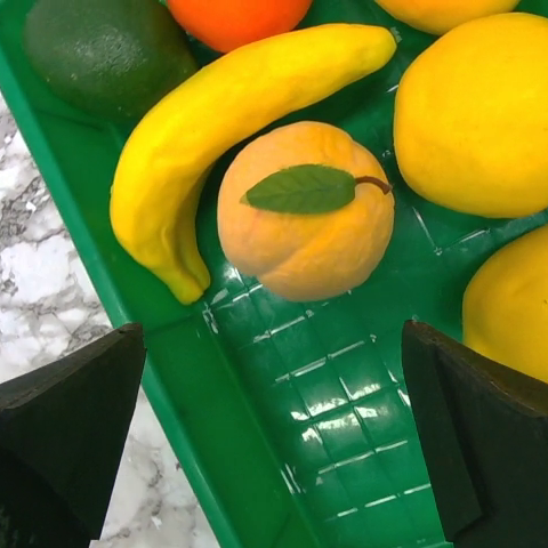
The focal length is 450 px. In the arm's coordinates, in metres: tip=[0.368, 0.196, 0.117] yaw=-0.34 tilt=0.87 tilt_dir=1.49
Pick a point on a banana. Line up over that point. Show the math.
Banana: pixel (280, 74)
Spot straight below the gripper: (336, 305)
Error right in the picture ≈ -0.008 m
Error up in the picture ≈ 0.099 m
Picture right, in the arm's axes = (cos(yaw), sin(yaw)) = (cos(-0.34), sin(-0.34)) = (0.943, -0.333)
Picture up, in the arm's axes = (-sin(yaw), cos(yaw)) = (0.333, 0.943)
Move = error right × picture right + error up × picture up = -0.008 × (0.943, -0.333) + 0.099 × (0.333, 0.943) = (0.025, 0.096) m
Goal = tip + move = (0.368, 0.196) + (0.025, 0.096) = (0.393, 0.292) m
Length of the move = √(0.025² + 0.096²) = 0.099 m
Lined up to begin with (within 0.02 m)? 0.099 ≥ 0.02, so no
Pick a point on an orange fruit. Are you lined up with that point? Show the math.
Orange fruit: pixel (226, 25)
Spot straight below the gripper: (336, 305)
Error right in the picture ≈ -0.034 m
Error up in the picture ≈ 0.127 m
Picture right, in the arm's axes = (cos(yaw), sin(yaw)) = (cos(-0.34), sin(-0.34)) = (0.943, -0.333)
Picture up, in the arm's axes = (-sin(yaw), cos(yaw)) = (0.333, 0.943)
Move = error right × picture right + error up × picture up = -0.034 × (0.943, -0.333) + 0.127 × (0.333, 0.943) = (0.010, 0.131) m
Goal = tip + move = (0.368, 0.196) + (0.010, 0.131) = (0.378, 0.327) m
Length of the move = √(0.010² + 0.131²) = 0.131 m
Lined up (within 0.02 m)? 0.131 ≥ 0.02, so no
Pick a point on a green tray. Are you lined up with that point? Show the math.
Green tray: pixel (280, 400)
Spot straight below the gripper: (336, 305)
Error right in the picture ≈ -0.033 m
Error up in the picture ≈ -0.055 m
Picture right, in the arm's axes = (cos(yaw), sin(yaw)) = (cos(-0.34), sin(-0.34)) = (0.943, -0.333)
Picture up, in the arm's axes = (-sin(yaw), cos(yaw)) = (0.333, 0.943)
Move = error right × picture right + error up × picture up = -0.033 × (0.943, -0.333) + (-0.055) × (0.333, 0.943) = (-0.049, -0.041) m
Goal = tip + move = (0.368, 0.196) + (-0.049, -0.041) = (0.319, 0.155) m
Length of the move = √((-0.049)² + (-0.041)²) = 0.064 m
Lined up (within 0.02 m)? 0.064 ≥ 0.02, so no
